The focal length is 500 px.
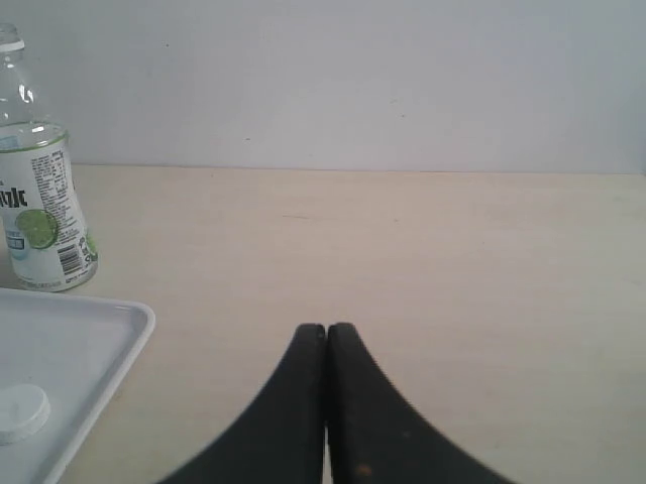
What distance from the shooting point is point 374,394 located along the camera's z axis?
0.276 ft

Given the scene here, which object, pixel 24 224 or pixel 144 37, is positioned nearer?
pixel 24 224

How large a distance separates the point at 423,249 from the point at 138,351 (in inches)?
11.81

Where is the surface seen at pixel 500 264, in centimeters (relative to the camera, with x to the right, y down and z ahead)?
(18.3, 4.4, 51.2)

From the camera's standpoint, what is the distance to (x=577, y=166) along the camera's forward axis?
691 millimetres

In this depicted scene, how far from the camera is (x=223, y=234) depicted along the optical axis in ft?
1.81

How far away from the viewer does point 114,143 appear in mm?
693

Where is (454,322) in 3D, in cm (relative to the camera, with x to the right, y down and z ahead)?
(11.5, 8.7, 43.1)

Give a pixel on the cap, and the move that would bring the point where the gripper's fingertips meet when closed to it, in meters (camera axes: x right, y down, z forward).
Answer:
[18,411], offset (-0.199, 0.090, 0.208)

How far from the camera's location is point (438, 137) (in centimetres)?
67.1

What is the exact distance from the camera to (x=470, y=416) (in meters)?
0.35

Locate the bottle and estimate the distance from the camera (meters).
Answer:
(38,192), 0.408 meters

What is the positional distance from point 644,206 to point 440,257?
1.032 ft

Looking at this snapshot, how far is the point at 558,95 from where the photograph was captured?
2.081 ft

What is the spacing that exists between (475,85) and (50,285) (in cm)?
52.4

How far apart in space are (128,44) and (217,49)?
109 mm

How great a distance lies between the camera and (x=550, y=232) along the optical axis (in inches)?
22.64

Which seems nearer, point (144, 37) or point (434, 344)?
point (434, 344)

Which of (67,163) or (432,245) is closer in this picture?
(67,163)
